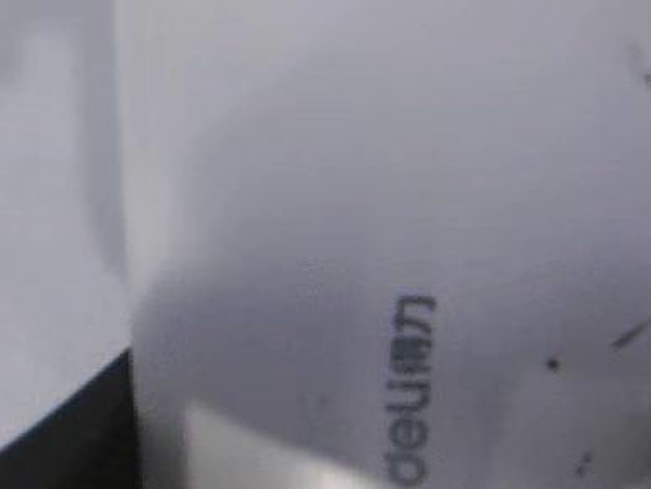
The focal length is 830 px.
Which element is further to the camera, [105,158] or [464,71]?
[105,158]

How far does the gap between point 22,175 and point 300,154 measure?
0.07 metres

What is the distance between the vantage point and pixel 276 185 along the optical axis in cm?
9.1

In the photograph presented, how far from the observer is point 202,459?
99 mm

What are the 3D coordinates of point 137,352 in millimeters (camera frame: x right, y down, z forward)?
(-21, 12, 96)

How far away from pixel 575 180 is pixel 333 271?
0.03 m

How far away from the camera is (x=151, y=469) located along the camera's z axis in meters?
0.10

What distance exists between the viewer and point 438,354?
0.307 feet

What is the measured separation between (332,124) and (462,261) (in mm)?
21

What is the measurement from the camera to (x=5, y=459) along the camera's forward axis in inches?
3.42

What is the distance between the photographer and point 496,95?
0.285 feet

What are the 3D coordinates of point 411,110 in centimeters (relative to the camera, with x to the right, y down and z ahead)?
(0.9, -1.4, 8.8)

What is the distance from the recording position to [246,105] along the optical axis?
3.51 inches

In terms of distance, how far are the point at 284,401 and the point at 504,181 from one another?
0.04 m

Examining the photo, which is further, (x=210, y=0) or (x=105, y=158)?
(x=105, y=158)

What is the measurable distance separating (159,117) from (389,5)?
0.089ft

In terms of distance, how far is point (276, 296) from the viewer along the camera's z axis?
0.09m

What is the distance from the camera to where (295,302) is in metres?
0.09

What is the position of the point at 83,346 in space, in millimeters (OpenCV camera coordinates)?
(-40, 17, 146)

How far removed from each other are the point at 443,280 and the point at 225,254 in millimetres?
24

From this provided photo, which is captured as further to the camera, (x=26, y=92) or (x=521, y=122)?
(x=26, y=92)
